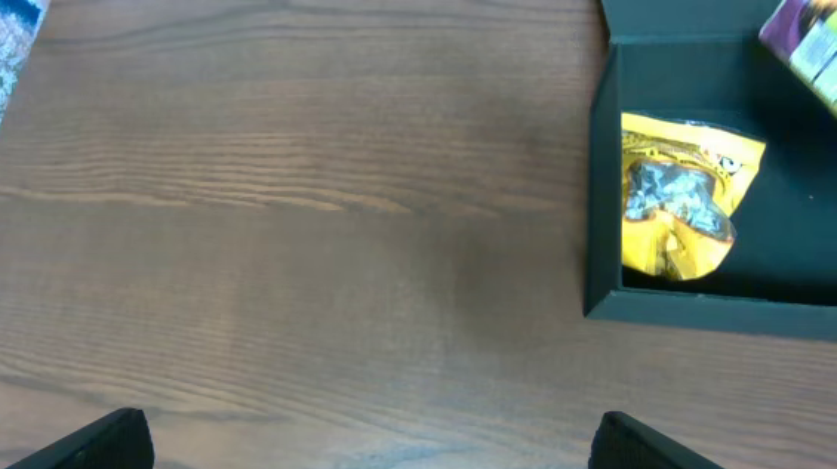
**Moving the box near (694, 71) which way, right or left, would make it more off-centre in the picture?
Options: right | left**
right

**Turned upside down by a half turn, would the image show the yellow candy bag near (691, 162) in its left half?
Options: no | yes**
yes

